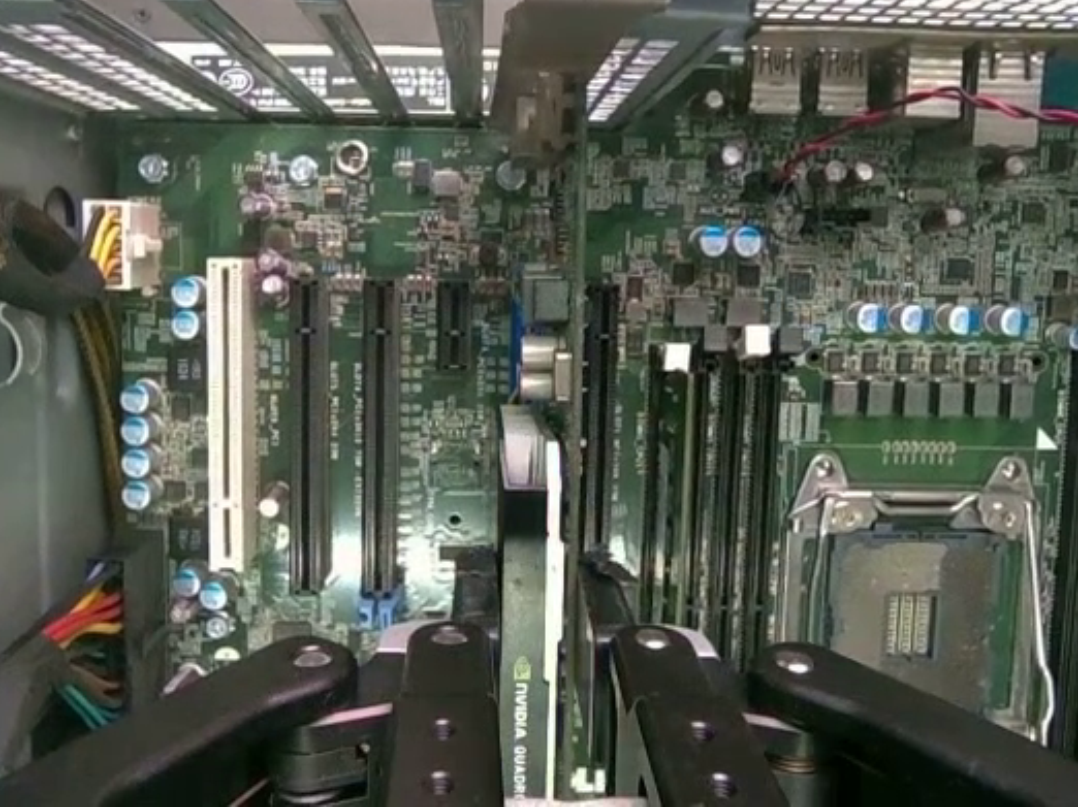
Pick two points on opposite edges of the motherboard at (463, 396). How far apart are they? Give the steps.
True size ≈ 27.3 cm
Opposite edges: (126, 377), (1067, 432)
Apparent size = √((1067 - 126)² + (432 - 377)²) = 943 px
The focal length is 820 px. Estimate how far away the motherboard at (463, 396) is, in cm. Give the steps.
Depth = focal length · true size / apparent size = 820 · 27.3 / 943 = 23.7 cm
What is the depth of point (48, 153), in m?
0.203
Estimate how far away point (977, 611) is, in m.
0.238
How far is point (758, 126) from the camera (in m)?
0.226
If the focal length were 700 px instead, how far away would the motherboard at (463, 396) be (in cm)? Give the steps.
Depth = focal length · true size / apparent size = 700 · 27.3 / 943 = 20.3 cm
